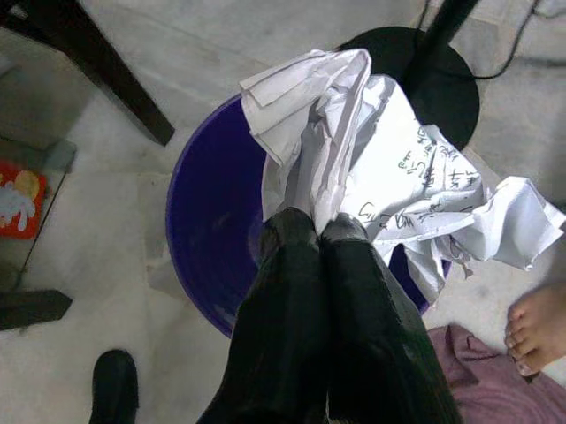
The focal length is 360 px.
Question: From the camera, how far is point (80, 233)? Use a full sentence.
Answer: Point (80, 233) has a depth from the camera of 0.609 meters.

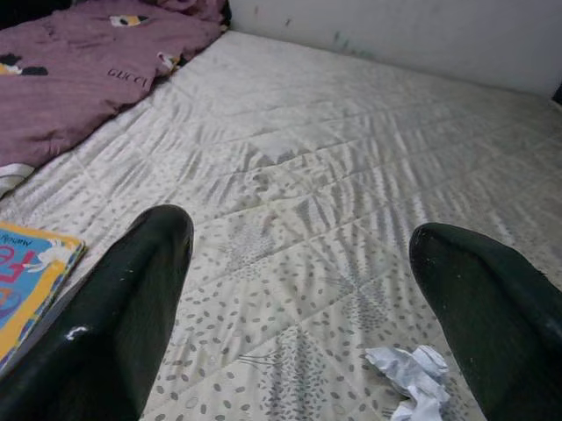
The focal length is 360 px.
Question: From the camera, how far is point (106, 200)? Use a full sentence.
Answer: Point (106, 200) has a depth from the camera of 0.488 meters.

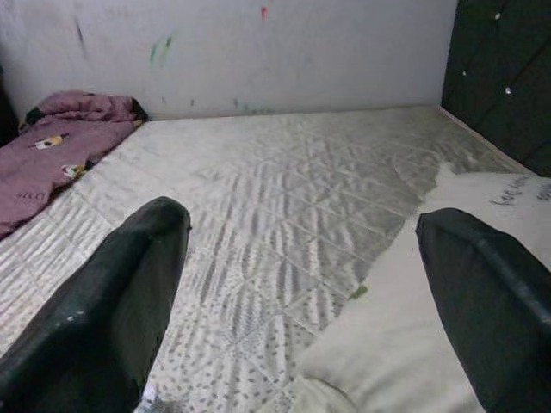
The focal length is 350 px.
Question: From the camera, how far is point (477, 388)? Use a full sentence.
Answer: Point (477, 388) has a depth from the camera of 0.077 meters.

